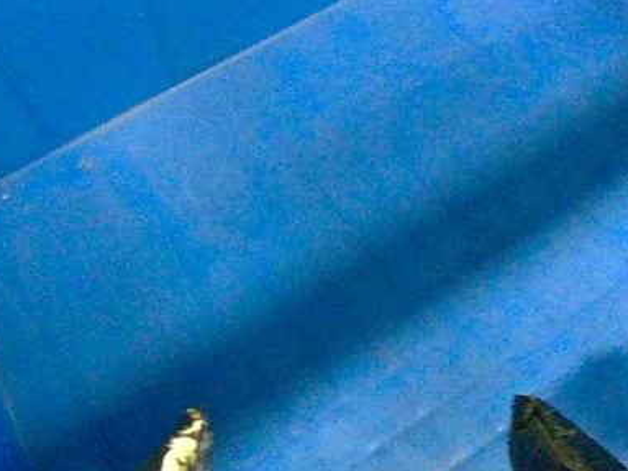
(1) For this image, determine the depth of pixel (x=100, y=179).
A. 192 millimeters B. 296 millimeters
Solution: B
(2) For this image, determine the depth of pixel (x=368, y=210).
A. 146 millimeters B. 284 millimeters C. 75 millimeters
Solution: B
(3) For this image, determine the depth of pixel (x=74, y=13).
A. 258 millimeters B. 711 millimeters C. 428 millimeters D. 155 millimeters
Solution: A
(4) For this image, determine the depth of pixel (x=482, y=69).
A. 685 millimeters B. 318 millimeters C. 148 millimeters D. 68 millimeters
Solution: B
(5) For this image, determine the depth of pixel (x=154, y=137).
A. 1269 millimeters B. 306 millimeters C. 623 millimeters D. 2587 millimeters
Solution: B
